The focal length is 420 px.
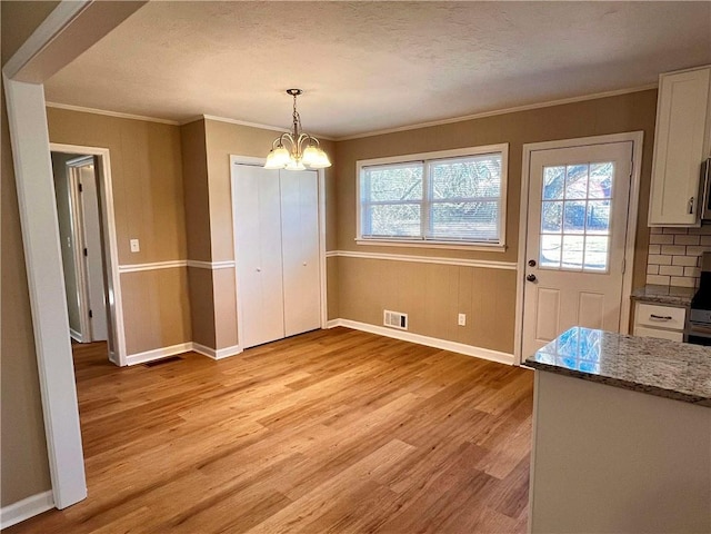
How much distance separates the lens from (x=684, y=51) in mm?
2434

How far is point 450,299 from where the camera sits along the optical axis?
438cm

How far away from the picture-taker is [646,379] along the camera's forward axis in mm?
1212

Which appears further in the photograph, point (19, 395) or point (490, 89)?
point (490, 89)

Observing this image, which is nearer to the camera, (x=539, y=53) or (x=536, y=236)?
(x=539, y=53)

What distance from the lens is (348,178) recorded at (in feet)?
16.9

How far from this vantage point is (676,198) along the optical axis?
2.79 m

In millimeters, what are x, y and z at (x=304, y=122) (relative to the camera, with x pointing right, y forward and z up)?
(-517, 4340, 1471)

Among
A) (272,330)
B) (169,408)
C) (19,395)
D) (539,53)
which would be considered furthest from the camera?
(272,330)

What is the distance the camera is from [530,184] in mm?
3723

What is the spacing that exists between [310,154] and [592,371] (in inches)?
88.6

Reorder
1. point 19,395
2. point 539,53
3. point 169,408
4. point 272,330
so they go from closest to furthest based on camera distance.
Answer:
1. point 19,395
2. point 539,53
3. point 169,408
4. point 272,330

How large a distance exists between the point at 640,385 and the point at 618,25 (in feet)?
6.03

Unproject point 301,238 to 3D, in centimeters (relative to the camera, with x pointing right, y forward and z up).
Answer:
(-63, 495, 33)

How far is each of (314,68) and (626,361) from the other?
7.64 ft

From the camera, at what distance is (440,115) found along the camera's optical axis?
4.01m

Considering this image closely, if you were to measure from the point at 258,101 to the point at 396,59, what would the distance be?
1.39m

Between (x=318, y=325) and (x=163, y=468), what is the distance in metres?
2.96

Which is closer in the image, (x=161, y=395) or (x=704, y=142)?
(x=704, y=142)

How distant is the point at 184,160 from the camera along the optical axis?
4.25m

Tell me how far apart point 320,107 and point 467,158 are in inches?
58.9

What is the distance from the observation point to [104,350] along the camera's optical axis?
454 cm

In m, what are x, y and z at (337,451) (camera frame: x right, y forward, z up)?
(-0.11, 2.58, -1.12)
